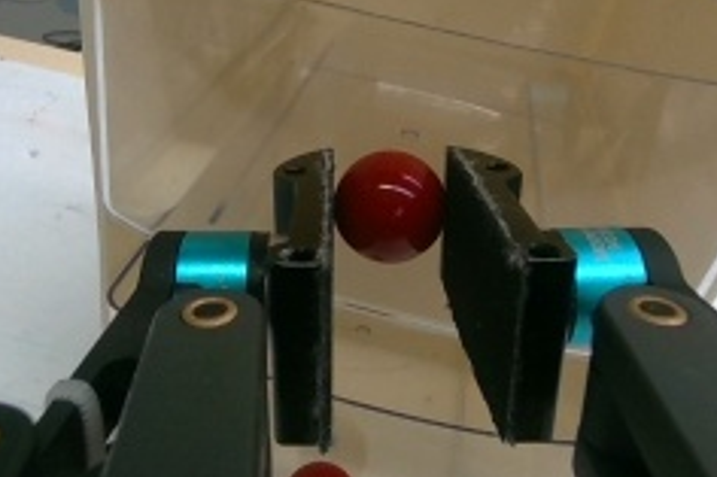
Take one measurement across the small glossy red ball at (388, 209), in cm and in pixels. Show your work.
Real size ≈ 1.7 cm
Opposite edges: (388, 153), (388, 262)
Apparent size = 262 - 153 = 109 px
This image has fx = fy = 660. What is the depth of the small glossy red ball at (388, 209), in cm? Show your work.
Distance = focal length × real size / apparent size = 660 × 1.7 / 109 = 10.3 cm
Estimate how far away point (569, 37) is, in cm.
24.5
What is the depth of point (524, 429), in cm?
7.9
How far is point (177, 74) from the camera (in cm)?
15.8
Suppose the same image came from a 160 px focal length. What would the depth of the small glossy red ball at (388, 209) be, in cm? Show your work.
Distance = focal length × real size / apparent size = 160 × 1.7 / 109 = 2.5 cm
